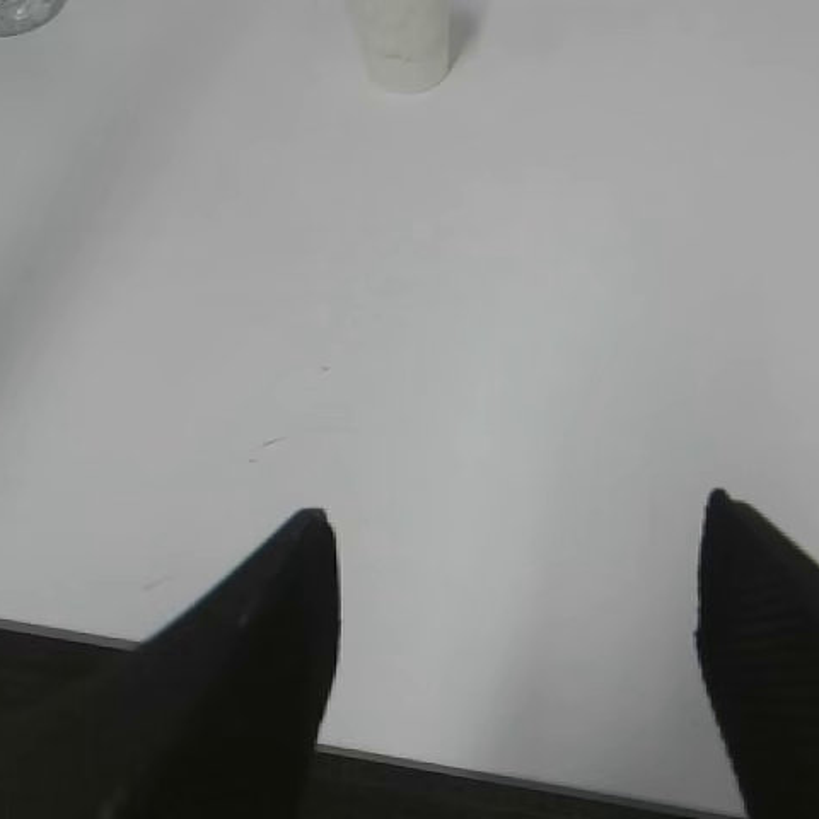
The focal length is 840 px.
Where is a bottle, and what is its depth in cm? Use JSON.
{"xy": [403, 33], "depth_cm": 49.4}
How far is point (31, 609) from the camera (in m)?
0.345
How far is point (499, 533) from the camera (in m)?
0.362
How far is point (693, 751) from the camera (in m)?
0.311
